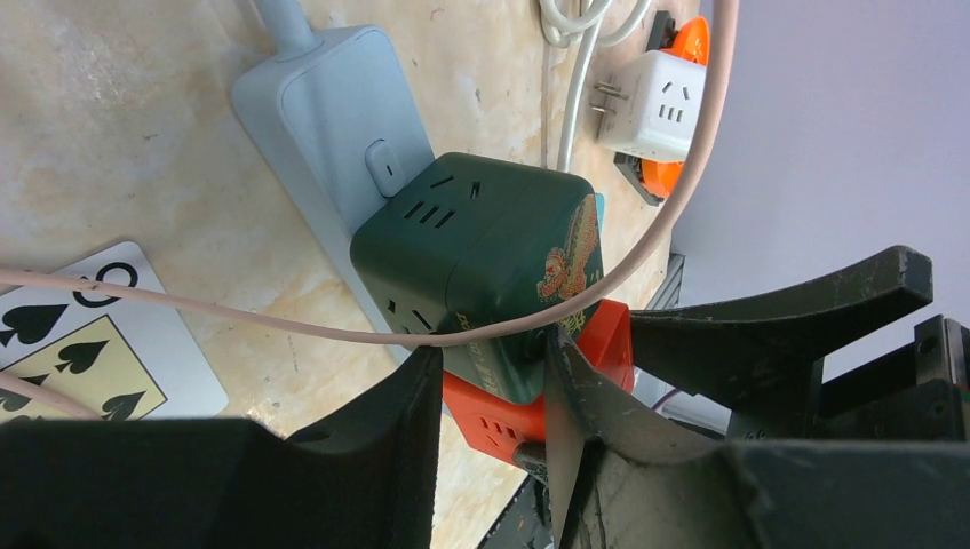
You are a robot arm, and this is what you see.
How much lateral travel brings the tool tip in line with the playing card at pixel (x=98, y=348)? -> 10.1 centimeters to the left.
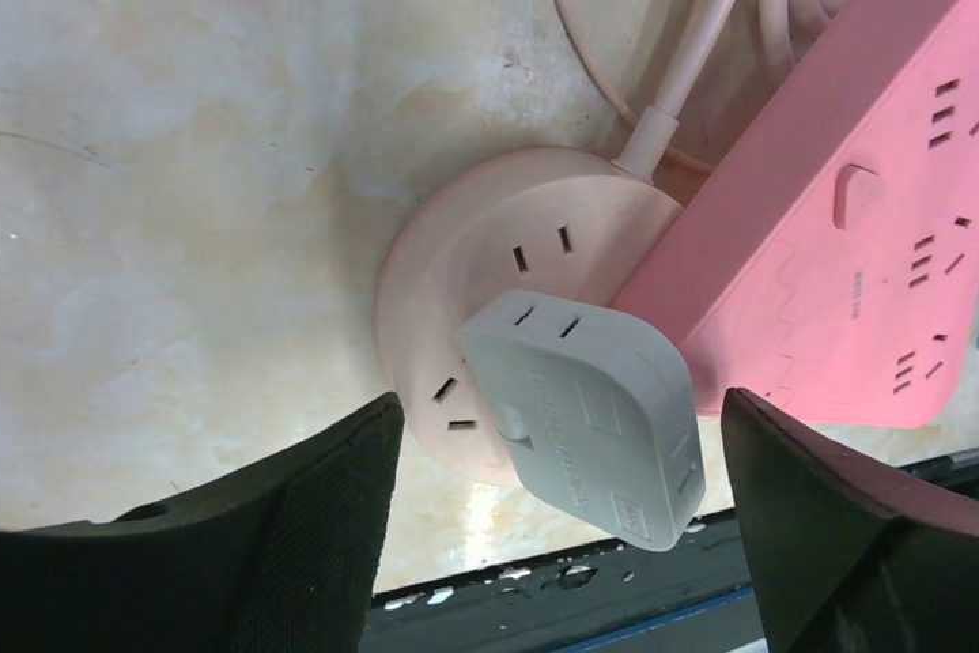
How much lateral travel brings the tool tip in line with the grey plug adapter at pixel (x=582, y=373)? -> 0.3 centimeters to the right.
